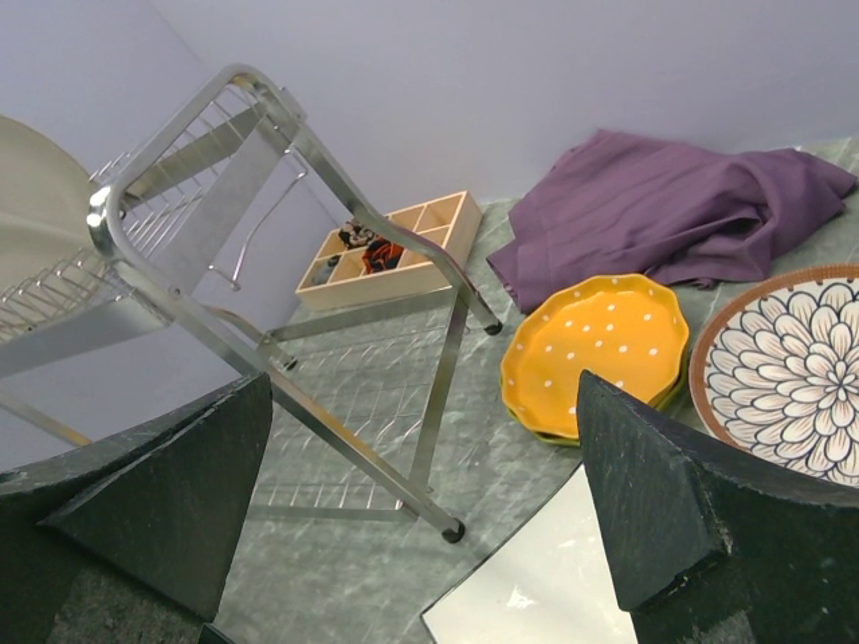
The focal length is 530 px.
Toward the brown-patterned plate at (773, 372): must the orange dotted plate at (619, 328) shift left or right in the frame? Right.
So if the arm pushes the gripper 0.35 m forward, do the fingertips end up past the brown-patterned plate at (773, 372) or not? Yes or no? Yes.
